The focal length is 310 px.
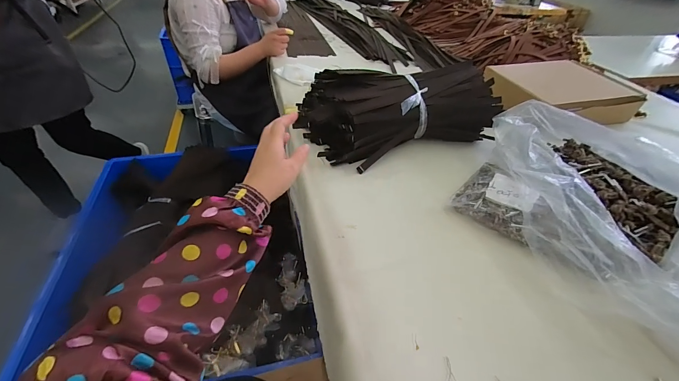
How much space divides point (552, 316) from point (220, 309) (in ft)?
1.41

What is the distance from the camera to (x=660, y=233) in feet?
1.58

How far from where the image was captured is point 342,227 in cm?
51.9

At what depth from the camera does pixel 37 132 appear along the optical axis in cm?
112.6

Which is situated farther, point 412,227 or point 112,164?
point 112,164

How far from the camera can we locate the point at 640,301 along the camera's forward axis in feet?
1.20

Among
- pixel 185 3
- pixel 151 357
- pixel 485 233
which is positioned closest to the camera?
pixel 151 357

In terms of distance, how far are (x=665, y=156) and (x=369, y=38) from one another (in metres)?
1.08

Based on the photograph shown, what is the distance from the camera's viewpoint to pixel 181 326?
0.30 m

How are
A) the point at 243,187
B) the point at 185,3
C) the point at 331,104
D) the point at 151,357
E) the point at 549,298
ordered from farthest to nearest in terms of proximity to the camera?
the point at 185,3 → the point at 331,104 → the point at 549,298 → the point at 243,187 → the point at 151,357

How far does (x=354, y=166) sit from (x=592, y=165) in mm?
448

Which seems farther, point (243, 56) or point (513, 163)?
point (243, 56)

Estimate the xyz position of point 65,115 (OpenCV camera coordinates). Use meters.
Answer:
(-0.993, -0.273, 1.146)

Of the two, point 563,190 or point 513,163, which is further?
point 513,163

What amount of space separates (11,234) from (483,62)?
2.26 m

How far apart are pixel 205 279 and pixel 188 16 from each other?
3.425ft

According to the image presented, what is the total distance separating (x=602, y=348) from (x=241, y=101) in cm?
126.9

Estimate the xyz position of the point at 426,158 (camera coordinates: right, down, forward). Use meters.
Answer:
(0.195, -0.071, 0.691)

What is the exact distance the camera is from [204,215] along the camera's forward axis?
0.34 meters

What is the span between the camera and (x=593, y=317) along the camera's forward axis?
39.8 centimetres

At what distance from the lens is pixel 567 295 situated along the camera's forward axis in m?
0.42

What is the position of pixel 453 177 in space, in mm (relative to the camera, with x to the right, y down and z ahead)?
(235, -26, 637)

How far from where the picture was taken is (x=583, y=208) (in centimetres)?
42.8
